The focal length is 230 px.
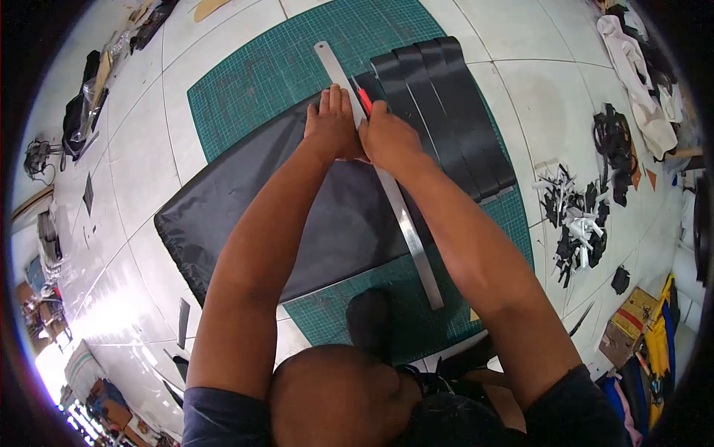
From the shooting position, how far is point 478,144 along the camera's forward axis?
390 millimetres

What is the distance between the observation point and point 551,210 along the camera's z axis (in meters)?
0.424

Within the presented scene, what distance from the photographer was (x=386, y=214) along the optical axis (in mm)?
430

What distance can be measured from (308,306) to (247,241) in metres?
0.333

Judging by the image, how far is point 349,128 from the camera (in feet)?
1.110

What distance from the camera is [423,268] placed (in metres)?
0.453

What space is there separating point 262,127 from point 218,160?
0.121 meters

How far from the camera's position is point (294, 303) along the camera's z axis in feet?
1.615

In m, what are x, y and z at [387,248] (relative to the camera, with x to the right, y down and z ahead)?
(0.050, 0.038, 0.447)

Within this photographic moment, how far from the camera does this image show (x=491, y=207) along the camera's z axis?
42.7 centimetres

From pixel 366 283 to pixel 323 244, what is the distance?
121 mm

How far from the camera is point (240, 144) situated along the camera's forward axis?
15.76 inches

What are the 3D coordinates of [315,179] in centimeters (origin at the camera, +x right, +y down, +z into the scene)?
(-5.7, -6.1, 27.0)

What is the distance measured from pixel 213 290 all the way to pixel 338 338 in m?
0.398

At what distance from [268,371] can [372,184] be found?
1.126 feet

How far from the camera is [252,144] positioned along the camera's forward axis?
39.7 cm

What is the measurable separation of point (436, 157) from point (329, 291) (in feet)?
1.153

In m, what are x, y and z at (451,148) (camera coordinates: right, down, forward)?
(0.170, -0.155, 0.395)
